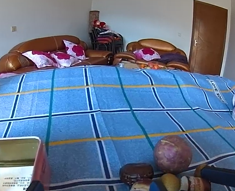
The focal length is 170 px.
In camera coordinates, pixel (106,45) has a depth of 383.9 cm.
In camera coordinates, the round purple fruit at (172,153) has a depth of 17.6 cm.
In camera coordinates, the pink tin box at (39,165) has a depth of 13.7 cm.
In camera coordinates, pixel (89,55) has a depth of 328.8 cm.
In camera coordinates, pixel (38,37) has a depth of 273.4 cm.
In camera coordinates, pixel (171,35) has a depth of 384.5 cm.
